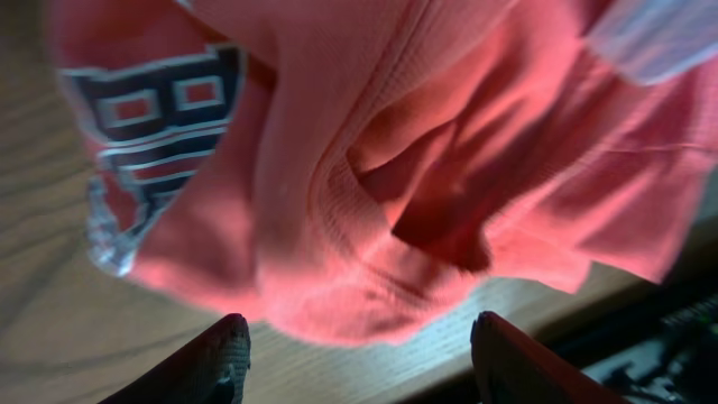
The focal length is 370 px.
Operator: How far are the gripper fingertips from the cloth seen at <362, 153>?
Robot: approx. 5.5 centimetres
